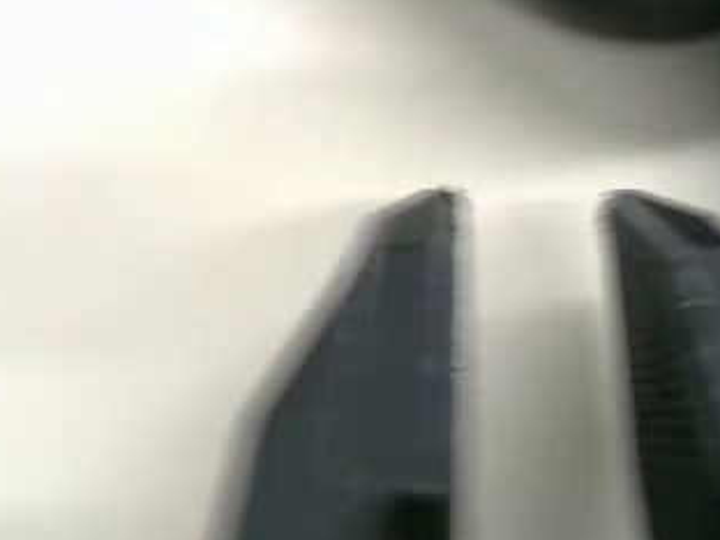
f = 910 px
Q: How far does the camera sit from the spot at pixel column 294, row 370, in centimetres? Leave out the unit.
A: 7.0
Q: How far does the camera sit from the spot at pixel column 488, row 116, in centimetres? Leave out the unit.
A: 12.6
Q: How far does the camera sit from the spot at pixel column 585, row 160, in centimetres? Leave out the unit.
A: 12.0
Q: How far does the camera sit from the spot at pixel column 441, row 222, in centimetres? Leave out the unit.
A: 8.4
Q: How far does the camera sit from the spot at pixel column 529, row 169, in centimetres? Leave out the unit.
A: 12.0
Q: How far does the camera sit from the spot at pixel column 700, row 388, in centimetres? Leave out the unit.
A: 6.3
